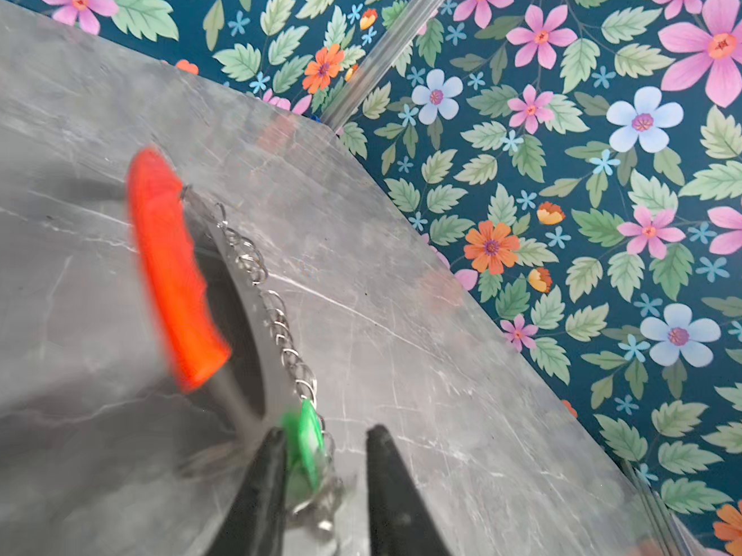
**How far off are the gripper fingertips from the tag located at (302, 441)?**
Roughly 18 millimeters

